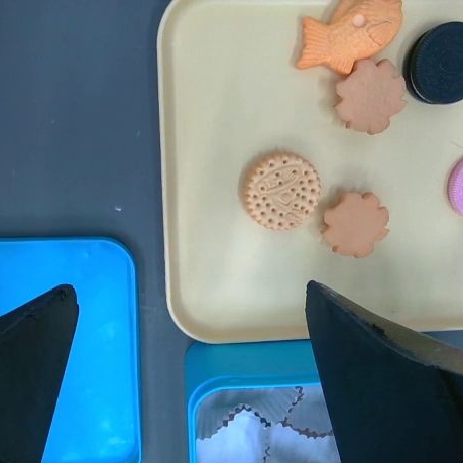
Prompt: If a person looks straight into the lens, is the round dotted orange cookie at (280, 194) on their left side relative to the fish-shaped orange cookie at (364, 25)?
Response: no

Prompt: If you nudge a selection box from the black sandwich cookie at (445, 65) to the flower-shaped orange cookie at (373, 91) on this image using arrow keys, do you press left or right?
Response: left

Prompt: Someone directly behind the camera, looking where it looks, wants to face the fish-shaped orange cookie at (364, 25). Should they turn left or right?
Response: right

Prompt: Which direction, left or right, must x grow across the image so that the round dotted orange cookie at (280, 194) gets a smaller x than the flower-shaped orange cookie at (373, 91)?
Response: right

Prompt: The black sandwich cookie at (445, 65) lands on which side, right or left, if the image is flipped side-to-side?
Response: left

